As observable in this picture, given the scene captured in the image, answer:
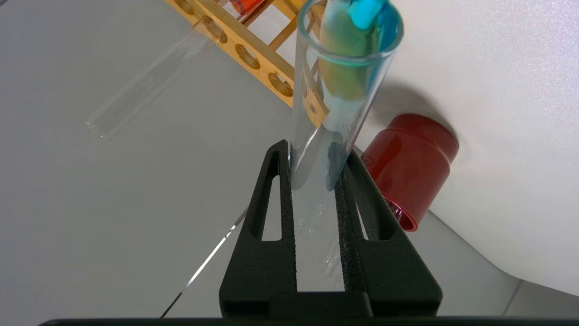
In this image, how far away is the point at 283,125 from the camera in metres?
0.424

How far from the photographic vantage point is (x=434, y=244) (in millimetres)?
450

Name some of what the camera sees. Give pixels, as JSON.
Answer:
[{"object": "rack", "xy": [253, 55]}]

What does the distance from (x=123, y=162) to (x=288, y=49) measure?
254mm

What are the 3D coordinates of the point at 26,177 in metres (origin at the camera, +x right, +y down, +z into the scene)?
(-0.317, 0.020, 0.352)

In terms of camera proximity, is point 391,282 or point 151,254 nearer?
point 391,282

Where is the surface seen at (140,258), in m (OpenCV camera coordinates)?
(-0.187, 0.125, 0.371)

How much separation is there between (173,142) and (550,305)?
2.119 feet

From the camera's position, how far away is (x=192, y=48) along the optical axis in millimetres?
198

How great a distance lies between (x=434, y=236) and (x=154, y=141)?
0.435 metres

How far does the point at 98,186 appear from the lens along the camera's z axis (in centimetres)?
36.7

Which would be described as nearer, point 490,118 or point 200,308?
point 490,118

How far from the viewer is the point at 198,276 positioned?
383 mm

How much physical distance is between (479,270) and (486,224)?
0.139 m

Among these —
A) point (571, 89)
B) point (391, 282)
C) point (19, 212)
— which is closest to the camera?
point (391, 282)

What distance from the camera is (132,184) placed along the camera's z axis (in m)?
0.375

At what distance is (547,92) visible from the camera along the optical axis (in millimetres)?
180

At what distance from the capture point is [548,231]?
29.5cm
